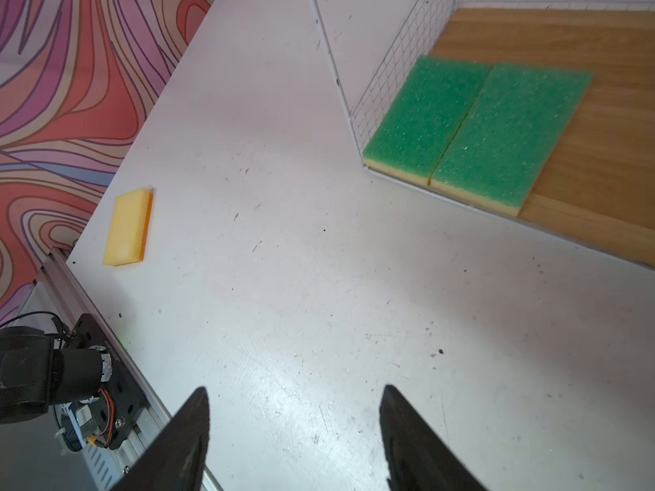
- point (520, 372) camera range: 230 mm
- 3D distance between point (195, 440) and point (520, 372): 242 mm
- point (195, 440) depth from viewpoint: 76 mm
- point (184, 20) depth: 543 mm
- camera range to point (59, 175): 461 mm
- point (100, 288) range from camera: 415 mm
